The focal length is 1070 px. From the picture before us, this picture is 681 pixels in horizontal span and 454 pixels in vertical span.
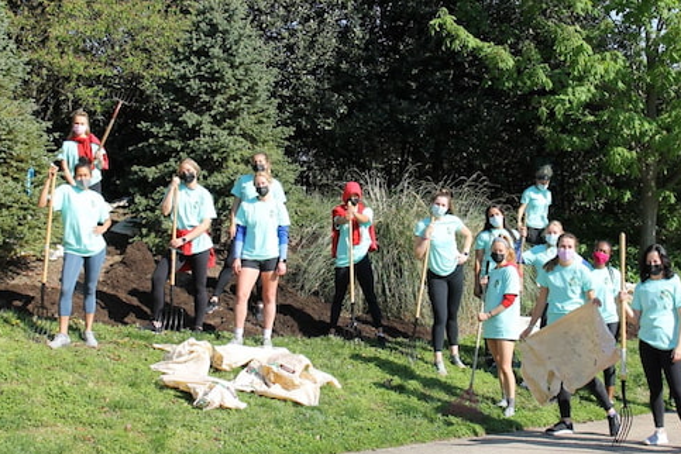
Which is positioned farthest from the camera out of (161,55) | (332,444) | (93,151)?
(161,55)

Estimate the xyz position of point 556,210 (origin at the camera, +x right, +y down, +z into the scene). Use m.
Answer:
(4.14, -0.31, 20.26)

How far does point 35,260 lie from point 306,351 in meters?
3.61

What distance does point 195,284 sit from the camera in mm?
11347

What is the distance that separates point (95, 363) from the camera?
31.4 ft

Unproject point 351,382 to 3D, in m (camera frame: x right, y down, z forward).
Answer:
(0.11, 1.53, 10.47)

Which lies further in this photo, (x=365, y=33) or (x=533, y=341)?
(x=365, y=33)

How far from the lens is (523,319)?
41.1 ft

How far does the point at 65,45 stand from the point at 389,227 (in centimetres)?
552

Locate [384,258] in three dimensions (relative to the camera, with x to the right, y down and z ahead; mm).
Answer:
(572, 413, 13893)

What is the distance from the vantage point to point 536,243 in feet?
48.8

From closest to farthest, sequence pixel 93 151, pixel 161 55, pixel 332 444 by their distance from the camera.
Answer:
1. pixel 332 444
2. pixel 93 151
3. pixel 161 55

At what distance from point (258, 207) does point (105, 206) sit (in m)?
1.51

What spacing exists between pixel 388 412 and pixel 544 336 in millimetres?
1613

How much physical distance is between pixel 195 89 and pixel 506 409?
265 inches

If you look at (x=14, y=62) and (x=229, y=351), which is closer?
(x=229, y=351)

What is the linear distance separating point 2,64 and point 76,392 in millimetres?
4782

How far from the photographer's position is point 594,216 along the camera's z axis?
1950cm

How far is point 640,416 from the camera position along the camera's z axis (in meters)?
11.1

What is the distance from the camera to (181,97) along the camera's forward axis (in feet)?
49.2

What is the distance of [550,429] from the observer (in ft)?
32.7

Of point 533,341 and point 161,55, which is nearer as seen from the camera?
point 533,341

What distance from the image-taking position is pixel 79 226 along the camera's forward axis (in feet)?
33.2
